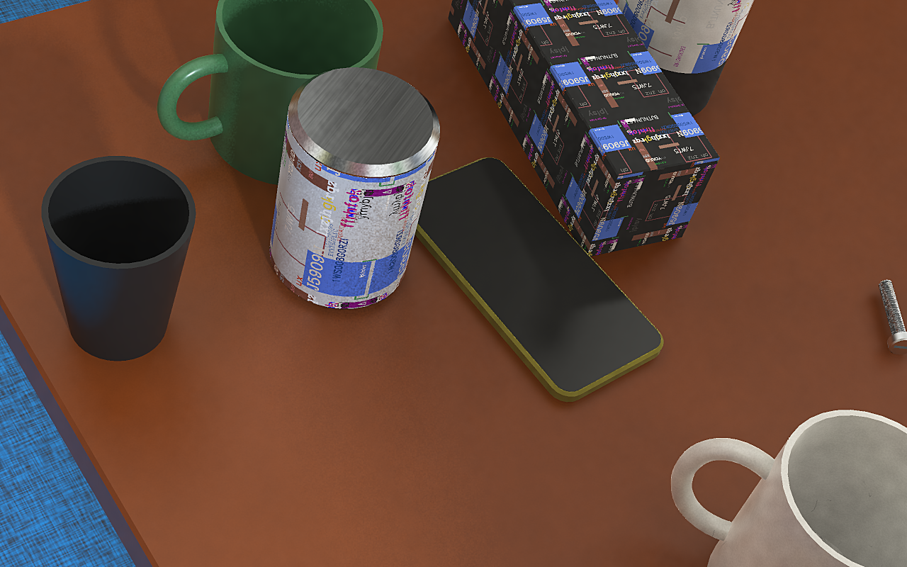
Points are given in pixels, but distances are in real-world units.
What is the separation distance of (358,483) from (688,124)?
0.902ft

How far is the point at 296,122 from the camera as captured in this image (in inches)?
26.28

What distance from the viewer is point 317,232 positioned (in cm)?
69.3

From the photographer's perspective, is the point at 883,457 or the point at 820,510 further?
the point at 820,510

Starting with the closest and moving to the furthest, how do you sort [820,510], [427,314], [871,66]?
[820,510], [427,314], [871,66]

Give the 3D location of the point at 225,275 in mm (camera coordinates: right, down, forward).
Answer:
(-120, -4, 741)

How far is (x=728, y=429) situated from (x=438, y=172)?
8.74 inches

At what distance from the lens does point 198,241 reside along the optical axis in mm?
752

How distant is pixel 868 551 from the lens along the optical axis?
68.2 cm

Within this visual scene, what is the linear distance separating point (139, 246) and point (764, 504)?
0.33 meters

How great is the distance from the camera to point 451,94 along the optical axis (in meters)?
0.86

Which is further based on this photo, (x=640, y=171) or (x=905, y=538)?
(x=640, y=171)

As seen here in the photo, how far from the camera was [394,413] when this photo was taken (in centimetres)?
70.6

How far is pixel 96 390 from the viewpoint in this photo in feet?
2.24

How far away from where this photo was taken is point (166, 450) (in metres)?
0.67

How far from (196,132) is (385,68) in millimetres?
146

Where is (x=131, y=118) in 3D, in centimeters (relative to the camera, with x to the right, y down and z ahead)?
(-18.2, -9.3, 79.8)

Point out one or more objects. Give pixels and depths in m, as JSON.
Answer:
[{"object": "box", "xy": [591, 116], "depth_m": 0.769}, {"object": "mug", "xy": [263, 89], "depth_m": 0.735}]
